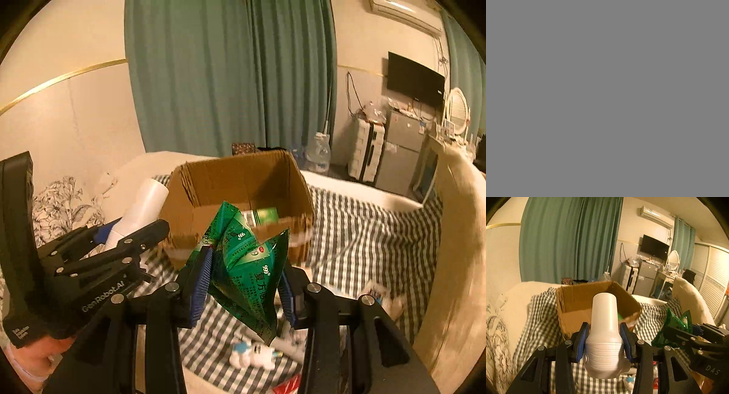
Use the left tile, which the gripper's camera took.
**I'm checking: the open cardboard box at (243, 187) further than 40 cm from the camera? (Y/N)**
Y.

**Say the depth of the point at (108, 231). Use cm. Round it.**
15

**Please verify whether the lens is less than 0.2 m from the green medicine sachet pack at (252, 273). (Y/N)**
Y.

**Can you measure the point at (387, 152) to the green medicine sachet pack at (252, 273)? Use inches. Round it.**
71

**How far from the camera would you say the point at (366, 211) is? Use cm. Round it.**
43

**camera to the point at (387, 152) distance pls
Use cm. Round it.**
126

